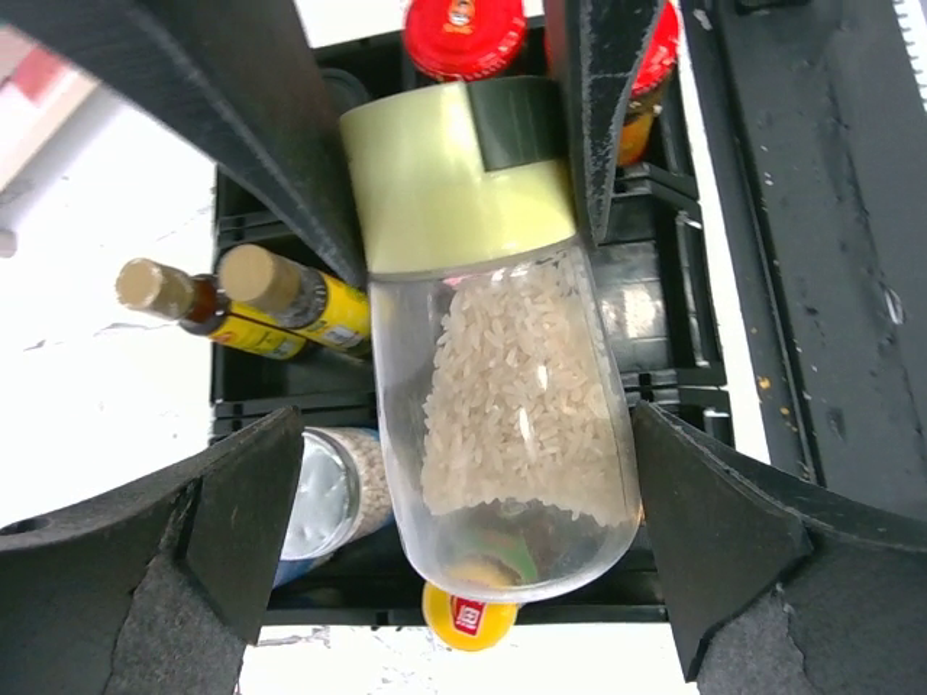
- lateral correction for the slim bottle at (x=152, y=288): 6.2 in left
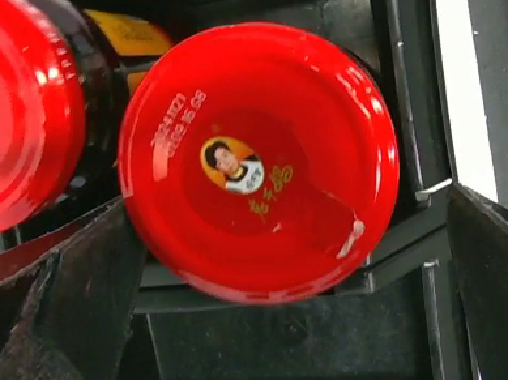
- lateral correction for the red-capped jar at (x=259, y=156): 0.3 in left
